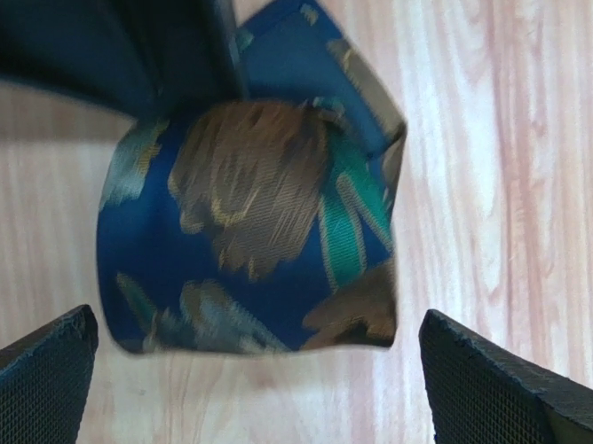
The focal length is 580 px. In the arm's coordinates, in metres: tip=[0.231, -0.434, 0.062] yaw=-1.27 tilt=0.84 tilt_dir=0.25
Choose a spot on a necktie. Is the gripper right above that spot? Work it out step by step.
Necktie: at (246, 236)
Where the gripper would land: (257, 327)
Offset right in the picture: about -0.003 m
Offset up in the picture: about 0.023 m
Picture right, in the arm's axes = (cos(yaw), sin(yaw)) = (cos(-1.27), sin(-1.27)) = (0.296, -0.955)
Picture up, in the arm's axes = (-sin(yaw), cos(yaw)) = (0.955, 0.296)
Move = offset right * picture right + offset up * picture up = -0.003 * (0.296, -0.955) + 0.023 * (0.955, 0.296) = (0.021, 0.010) m
New position = tip + move = (0.231, -0.434) + (0.021, 0.010) = (0.252, -0.424) m
Distance to move = sqrt(0.021^2 + 0.010^2) = 0.023 m
Lined up (within 0.02 m)? 0.023 >= 0.02, so no
